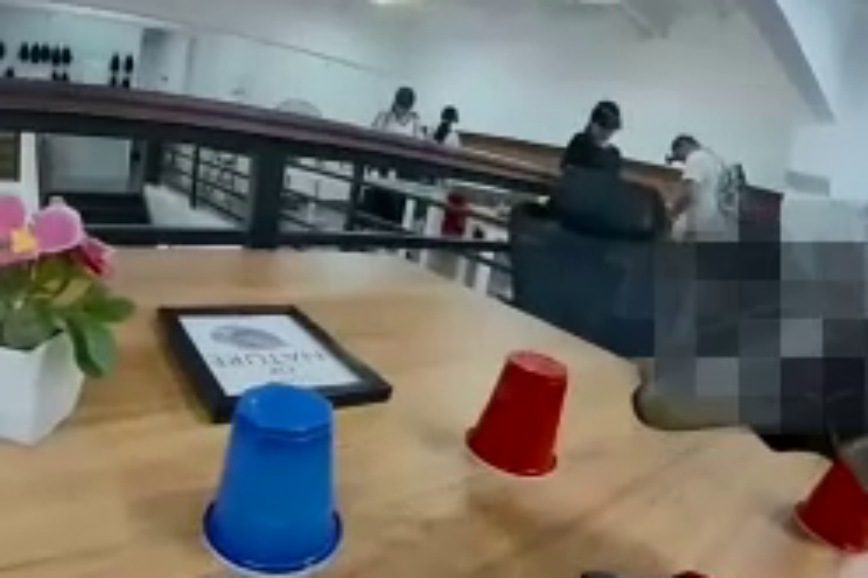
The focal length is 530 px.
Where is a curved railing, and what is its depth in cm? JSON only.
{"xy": [260, 176], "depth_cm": 92.6}
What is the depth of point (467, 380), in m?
0.517
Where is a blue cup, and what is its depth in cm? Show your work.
Location: (271, 520)
Edges: (222, 479), (330, 479)
Size in the image = 330 − 222 = 108 px
Actual size ≈ 5.1 cm
Depth = focal length × actual size / size in the image = 530 × 5.1 / 108 = 25.0 cm
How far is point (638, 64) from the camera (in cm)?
438.0
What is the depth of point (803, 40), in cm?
234.7
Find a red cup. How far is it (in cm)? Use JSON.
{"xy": [519, 425], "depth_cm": 36.7}
